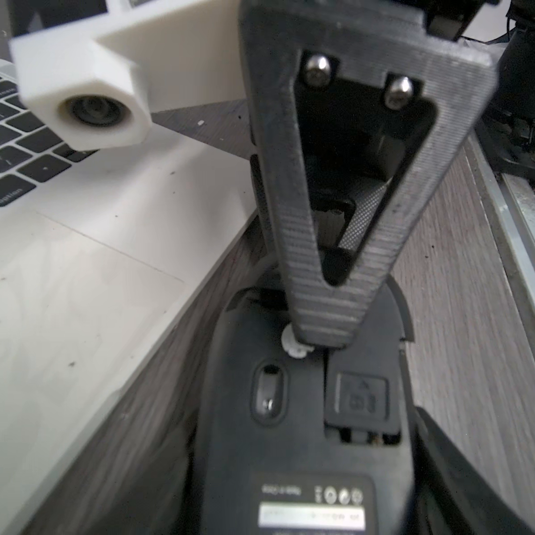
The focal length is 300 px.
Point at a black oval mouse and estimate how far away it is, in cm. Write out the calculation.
Location: (300, 417)
Edge pixels: (201, 407), (412, 407)
Apparent size = 412 − 201 = 211 px
Real size ≈ 5.6 cm
Depth = focal length × real size ÷ apparent size = 300 × 5.6 ÷ 211 = 8.0 cm
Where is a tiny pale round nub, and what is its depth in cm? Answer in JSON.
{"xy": [293, 343], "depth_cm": 8.3}
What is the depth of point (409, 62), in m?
0.07
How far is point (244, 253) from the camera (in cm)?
14.7
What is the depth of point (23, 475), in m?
0.08
